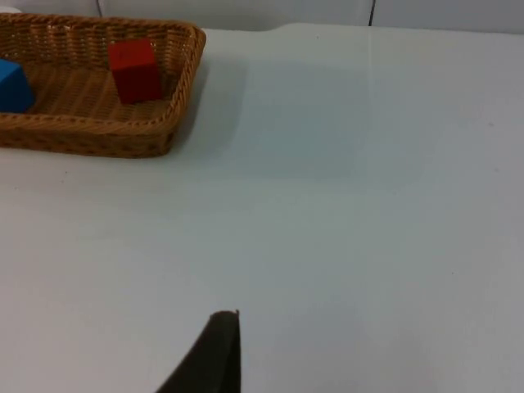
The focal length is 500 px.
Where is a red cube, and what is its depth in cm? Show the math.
Location: (135, 71)
Edge pixels: (129, 40), (140, 102)
Apparent size = √((140 − 129)² + (102 − 40)²) = 63 px
Physical size ≈ 7.0 cm
Distance from the camera = focal length × physical size / apparent size = 500 × 7.0 / 63 = 55.6 cm
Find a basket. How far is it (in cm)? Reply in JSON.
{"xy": [99, 135], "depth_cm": 49.1}
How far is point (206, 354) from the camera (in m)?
0.093
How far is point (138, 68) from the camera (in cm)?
55.2
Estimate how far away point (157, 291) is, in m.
0.439
